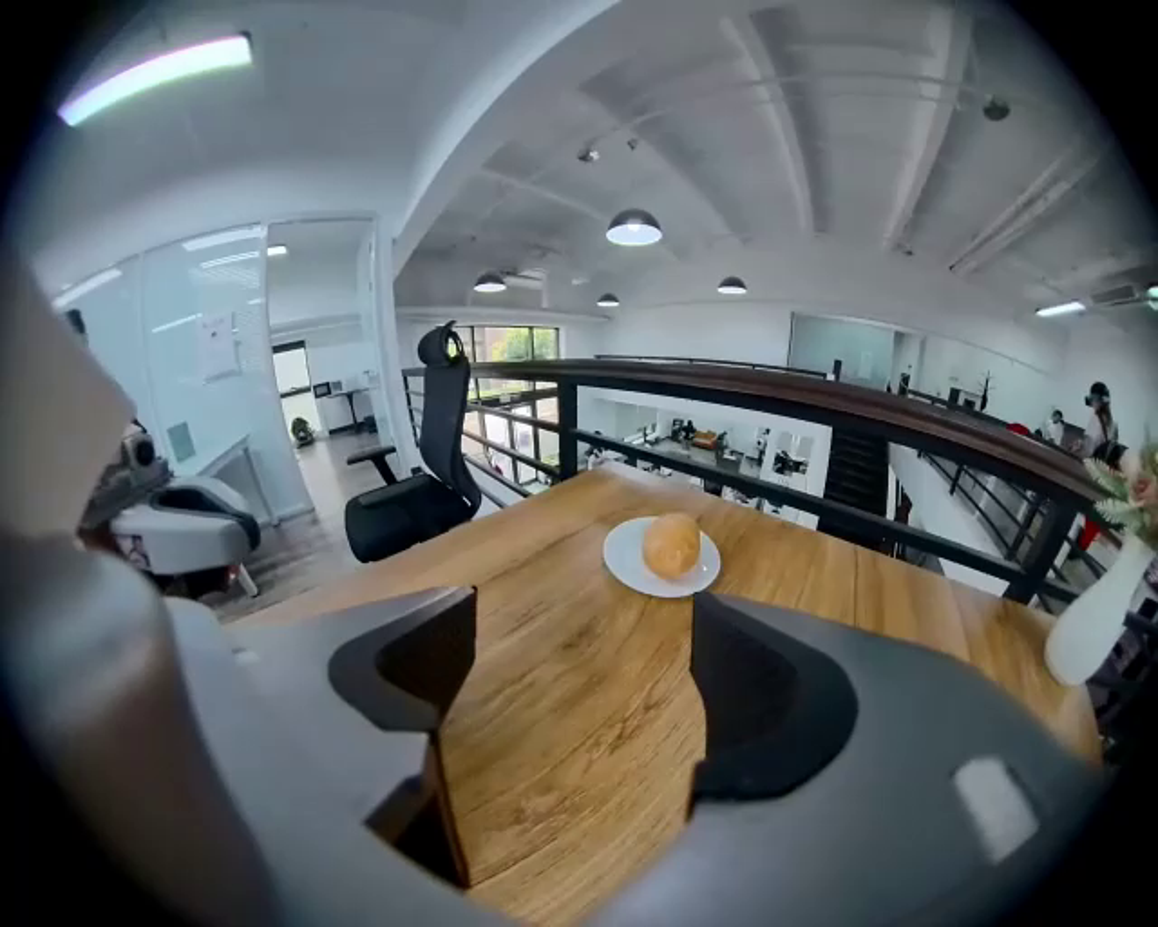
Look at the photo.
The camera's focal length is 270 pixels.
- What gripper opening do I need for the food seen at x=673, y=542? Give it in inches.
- Roughly 2.6 inches
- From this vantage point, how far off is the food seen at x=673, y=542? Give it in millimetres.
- Roughly 304 millimetres
